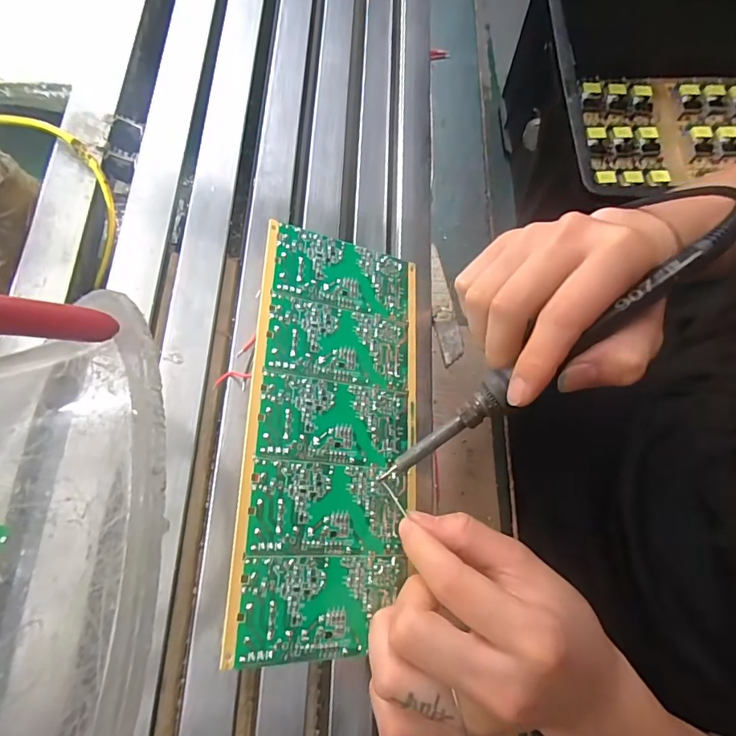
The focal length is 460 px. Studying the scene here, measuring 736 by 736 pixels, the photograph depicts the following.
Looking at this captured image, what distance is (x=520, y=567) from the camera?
0.742 feet

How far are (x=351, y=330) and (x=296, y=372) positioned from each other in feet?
0.14

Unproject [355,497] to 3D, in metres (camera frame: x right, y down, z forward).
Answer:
(-0.006, 0.067, 0.238)

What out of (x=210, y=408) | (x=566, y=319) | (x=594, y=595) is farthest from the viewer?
(x=594, y=595)

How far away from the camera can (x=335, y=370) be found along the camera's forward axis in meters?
0.25

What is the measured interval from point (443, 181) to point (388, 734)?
378mm

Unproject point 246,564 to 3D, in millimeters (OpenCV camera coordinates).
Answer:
(-54, 87, 206)

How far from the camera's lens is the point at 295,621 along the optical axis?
209 millimetres

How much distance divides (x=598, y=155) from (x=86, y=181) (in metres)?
0.77

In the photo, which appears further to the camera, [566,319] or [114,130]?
[114,130]

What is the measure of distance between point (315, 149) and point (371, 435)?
20.7 cm

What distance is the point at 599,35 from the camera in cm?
81.3

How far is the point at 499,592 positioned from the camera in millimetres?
196

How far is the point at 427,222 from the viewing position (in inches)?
12.73

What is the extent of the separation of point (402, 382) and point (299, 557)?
10.9cm

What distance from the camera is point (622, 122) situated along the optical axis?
777 mm

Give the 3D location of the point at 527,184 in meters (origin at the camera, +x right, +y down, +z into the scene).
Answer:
(0.262, -0.302, 0.761)

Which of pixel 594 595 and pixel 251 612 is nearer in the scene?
pixel 251 612

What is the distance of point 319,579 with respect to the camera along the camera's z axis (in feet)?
0.72

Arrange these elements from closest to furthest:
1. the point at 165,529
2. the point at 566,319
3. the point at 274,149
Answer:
the point at 566,319 → the point at 165,529 → the point at 274,149

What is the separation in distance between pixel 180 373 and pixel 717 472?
1.354 ft

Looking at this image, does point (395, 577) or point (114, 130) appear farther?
point (114, 130)

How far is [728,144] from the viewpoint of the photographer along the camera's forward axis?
774 mm
